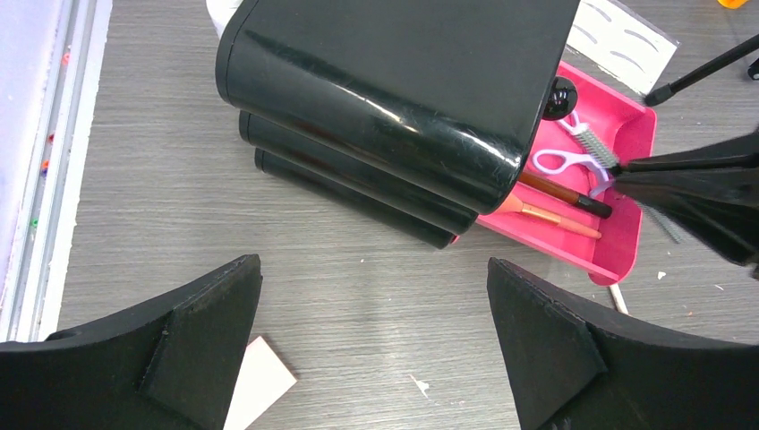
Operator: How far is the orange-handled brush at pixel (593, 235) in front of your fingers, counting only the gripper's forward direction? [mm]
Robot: Around 129 millimetres to go.
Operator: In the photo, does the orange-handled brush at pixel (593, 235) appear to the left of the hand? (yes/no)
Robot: No.
